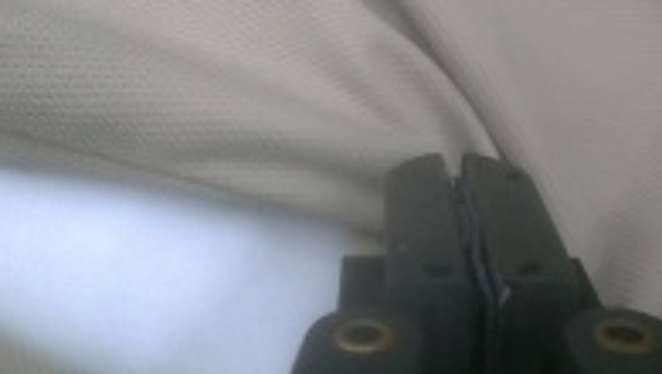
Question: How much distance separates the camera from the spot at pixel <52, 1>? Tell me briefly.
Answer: Somewhere near 4.1in.

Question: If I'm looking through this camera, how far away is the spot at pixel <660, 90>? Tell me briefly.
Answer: Estimated at 4.9in.

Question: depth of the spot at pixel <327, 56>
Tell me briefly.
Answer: Its depth is about 4.4in.

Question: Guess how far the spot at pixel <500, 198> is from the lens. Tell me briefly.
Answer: About 3.6in from the camera.

